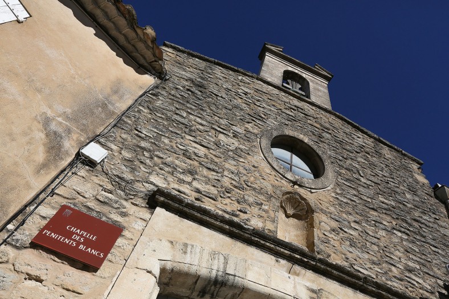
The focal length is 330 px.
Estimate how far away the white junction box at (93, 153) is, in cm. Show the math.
Opposite edges: (84, 146), (102, 160)
Real size ≈ 20.8 cm
Size in the image = √((102 − 84)² + (160 − 146)²) = 23 px
Depth = focal length × real size ÷ size in the image = 330 × 20.8 ÷ 23 = 298.4 cm
